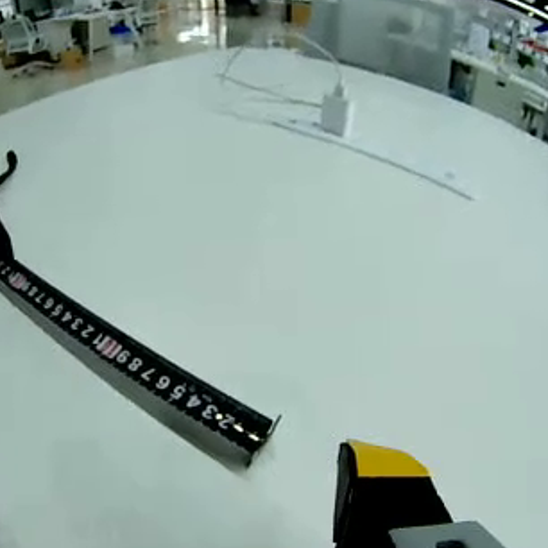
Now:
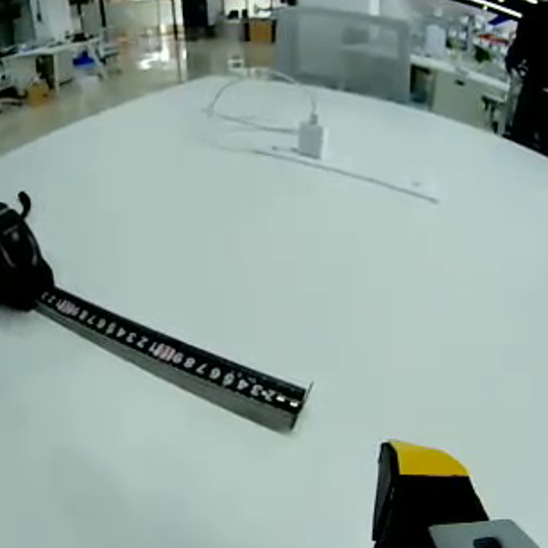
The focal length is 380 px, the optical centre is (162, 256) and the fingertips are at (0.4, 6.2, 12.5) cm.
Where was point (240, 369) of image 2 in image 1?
[194, 382]
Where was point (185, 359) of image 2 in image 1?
[131, 359]
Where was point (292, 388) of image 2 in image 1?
[255, 416]
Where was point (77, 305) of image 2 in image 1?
[29, 280]
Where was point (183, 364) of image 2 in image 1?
[127, 365]
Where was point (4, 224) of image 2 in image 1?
out of view
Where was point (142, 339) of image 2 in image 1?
[87, 328]
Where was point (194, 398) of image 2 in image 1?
[135, 408]
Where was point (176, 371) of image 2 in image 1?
[117, 373]
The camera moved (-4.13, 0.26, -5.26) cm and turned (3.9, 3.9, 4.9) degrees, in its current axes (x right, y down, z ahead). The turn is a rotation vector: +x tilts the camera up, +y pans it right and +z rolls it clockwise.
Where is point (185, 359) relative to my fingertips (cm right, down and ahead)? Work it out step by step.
Same point in image 1: (131, 359)
Lens distortion: small
Without the rotation = (131, 359) rotated by (-3.9, -3.9, -4.9) degrees = (114, 392)
Disparity in x = 114 − 185 = -71 px
Pixels from centre = 114 − 162 = -48 px
Depth = (focal length × move right − pixels from centre × move ahead) / disparity = (380 × (-4.13) − (-48) × (-5.26)) / (-71) = (-1569.4 − 252.48) / (-71) = -1821.88 / (-71) = 25.7 cm
Right of the camera ≈ 1.5 cm
Down from the camera ≈ 7.1 cm
From the fingertips = (right, down, depth) − fingertips = (1.5, 7.1, 25.7) − (0.4, 6.2, 12.5) = (1.1, 0.9, 13.2) cm
Would the fingertips close on that exact spot? no
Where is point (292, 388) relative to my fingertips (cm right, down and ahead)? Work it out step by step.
Same point in image 1: (255, 416)
Lens distortion: significant, but it mostly cancels in the depth
Without the rotation = (255, 416) rotated by (-3.9, -3.9, -4.9) degrees = (245, 437)
Disparity in y = 437 − 388 = 49 px
Pixels from centre = 437 − 256 = 181 px
Depth = (focal length × move down − pixels from centre × move ahead) / disparity = (380 × 0.26 − 181 × (-5.26)) / 49 = (98.8 − (-952.06)) / 49 = 1050.86 / 49 = 21.4 cm
Right of the camera ≈ 7.9 cm
Down from the camera ≈ 8.2 cm
From the fingertips = (right, down, depth) − fingertips = (7.9, 8.2, 21.4) − (0.4, 6.2, 12.5) = (7.5, 2.0, 8.9) cm
Would the fingertips close on that exact spot? no
